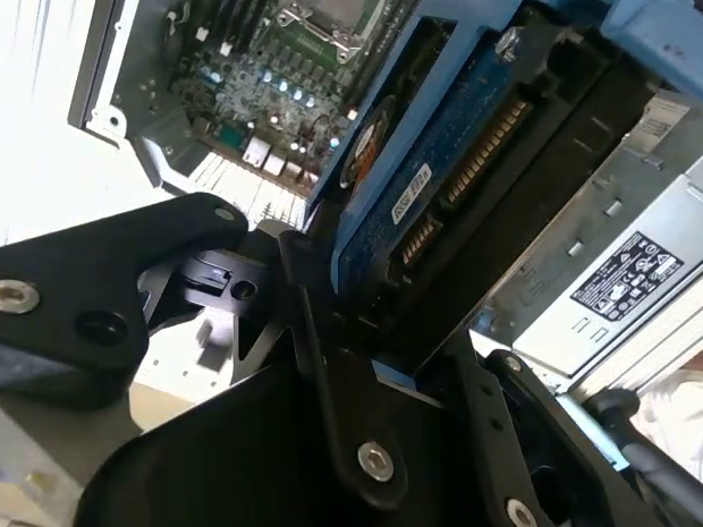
Q1. Check whether the distance from the camera to the power supply box at (621, 278) exceeds 50 centimeters.
A1. No.

Q2. Check whether the distance from the camera to the surface at (340, 41) exceeds 90 centimeters.
A2. No.

Q3. Check whether the distance from the camera to the surface at (363, 236) exceeds 20 centimeters.
A3. No.

Q4. Check whether the distance from the camera to the motherboard at (293, 62) exceeds 60 centimeters.
A4. No.

Q5. Check whether the distance from the camera to the surface at (30, 376) exceeds 3 centimeters.
A5. Yes.

Q6. Check whether the distance from the camera to the surface at (630, 214) exceeds 50 centimeters.
A6. No.

Q7. Estimate how far from the lens the disk at (440, 186) is. Give it in cm.
A7. 9.5

